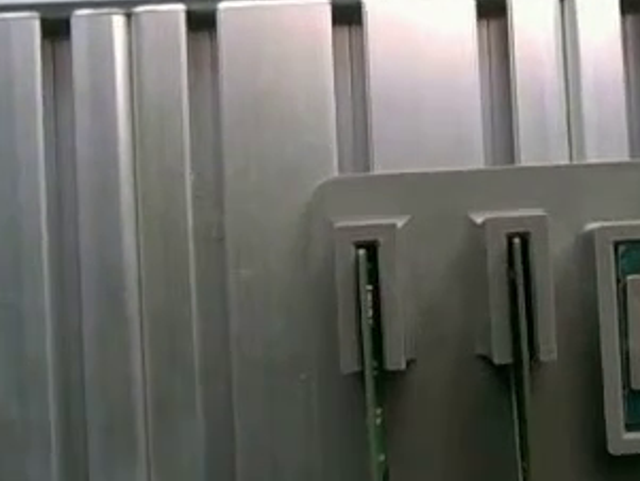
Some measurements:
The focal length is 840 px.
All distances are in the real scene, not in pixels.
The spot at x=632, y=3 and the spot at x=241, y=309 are 13.9 centimeters apart.
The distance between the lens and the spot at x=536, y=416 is 21.4 centimeters.
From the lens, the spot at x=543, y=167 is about 21.9 centimeters away.
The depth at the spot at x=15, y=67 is 24.1 centimeters.
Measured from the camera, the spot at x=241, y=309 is 23.0 centimeters away.
